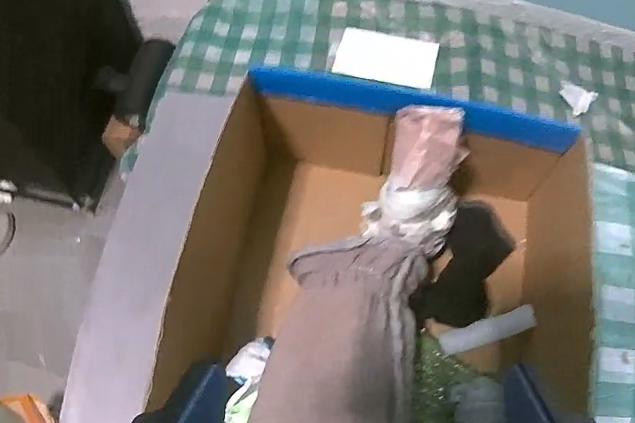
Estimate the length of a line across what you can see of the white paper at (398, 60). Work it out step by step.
Real size ≈ 19.7 cm
Edge pixels: (335, 49), (435, 67)
Apparent size = √((435 − 335)² + (67 − 49)²) = 102 px
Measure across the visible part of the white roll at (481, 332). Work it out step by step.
Real size ≈ 6.9 cm
Edge pixels: (440, 346), (534, 316)
Apparent size = √((534 − 440)² + (346 − 316)²) = 99 px
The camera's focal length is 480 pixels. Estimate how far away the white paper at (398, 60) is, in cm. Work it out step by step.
Distance from the camera = focal length × real size ÷ apparent size = 480 × 19.7 ÷ 102 = 92.7 cm
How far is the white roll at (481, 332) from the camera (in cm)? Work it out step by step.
Distance from the camera = focal length × real size ÷ apparent size = 480 × 6.9 ÷ 99 = 33.5 cm
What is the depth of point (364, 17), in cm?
90.0
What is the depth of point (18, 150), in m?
0.801
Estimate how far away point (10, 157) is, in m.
0.834
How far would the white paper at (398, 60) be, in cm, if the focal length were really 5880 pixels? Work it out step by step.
Distance from the camera = focal length × real size ÷ apparent size = 5880 × 19.7 ÷ 102 = 1135.6 cm
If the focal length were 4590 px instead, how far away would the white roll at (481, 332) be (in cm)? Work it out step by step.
Distance from the camera = focal length × real size ÷ apparent size = 4590 × 6.9 ÷ 99 = 319.9 cm
